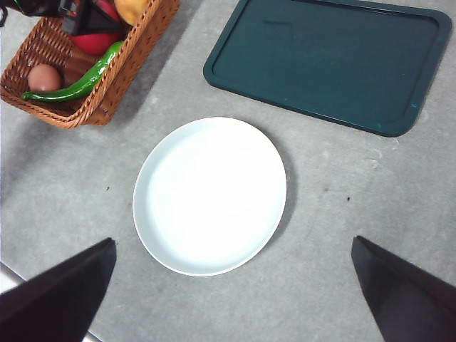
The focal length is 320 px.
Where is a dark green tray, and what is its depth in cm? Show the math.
Pixel: (353, 63)
Edges: (227, 23), (432, 79)
Size in pixels = √((432 − 227)² + (79 − 23)²) = 213 px
True size ≈ 27.4 cm
Depth = focal length × true size ÷ size in pixels = 320 × 27.4 ÷ 213 = 41.2 cm
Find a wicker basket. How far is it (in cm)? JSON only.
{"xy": [48, 45], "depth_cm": 50.2}
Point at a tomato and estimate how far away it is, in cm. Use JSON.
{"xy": [94, 44], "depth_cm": 46.8}
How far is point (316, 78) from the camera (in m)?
0.39
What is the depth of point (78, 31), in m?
0.41
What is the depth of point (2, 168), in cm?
50.8
